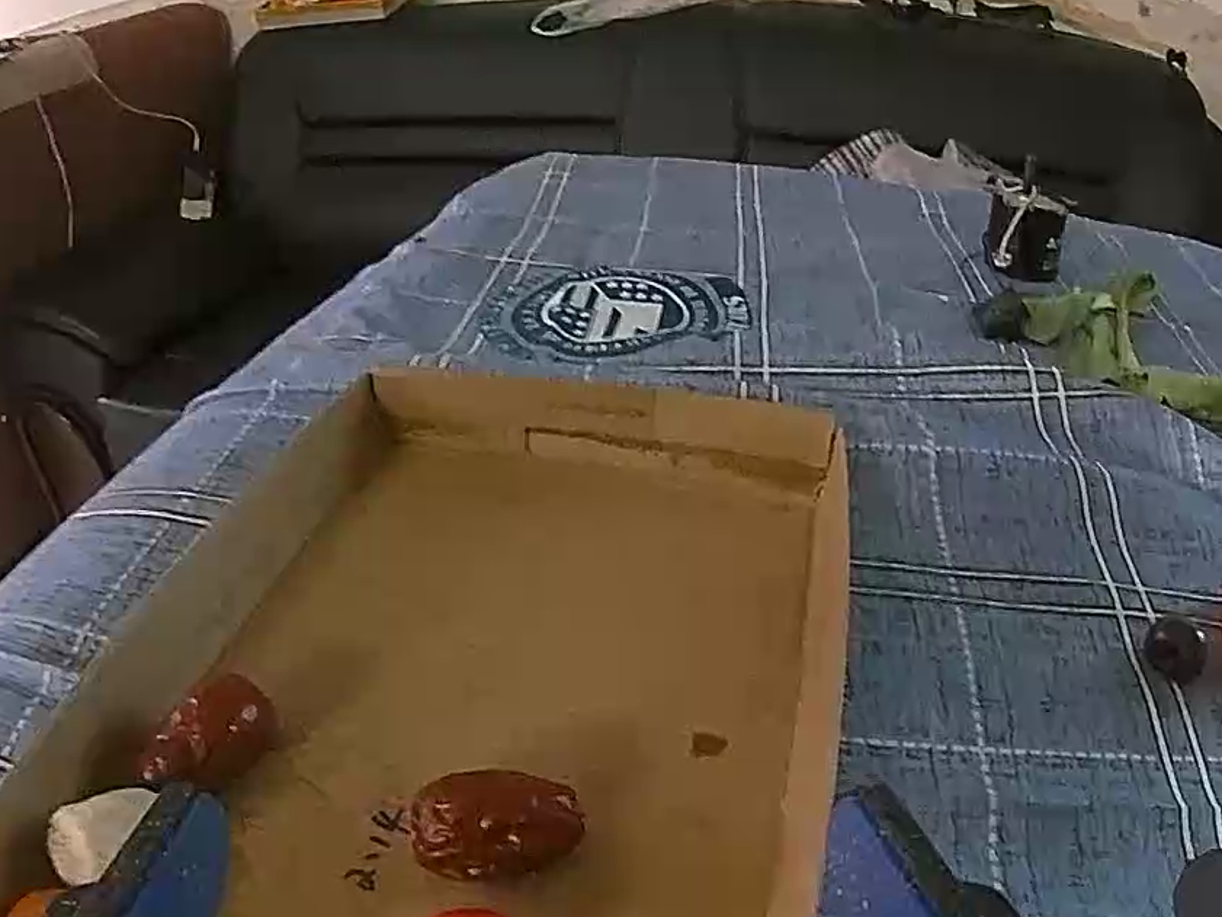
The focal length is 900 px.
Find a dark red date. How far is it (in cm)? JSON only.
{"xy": [488, 821], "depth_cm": 21.5}
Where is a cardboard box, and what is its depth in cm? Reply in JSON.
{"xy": [586, 586], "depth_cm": 31.3}
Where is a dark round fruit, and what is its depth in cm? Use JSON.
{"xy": [1174, 645], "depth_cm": 25.5}
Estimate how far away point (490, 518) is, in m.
0.35
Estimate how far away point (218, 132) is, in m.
1.57
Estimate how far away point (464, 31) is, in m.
1.36
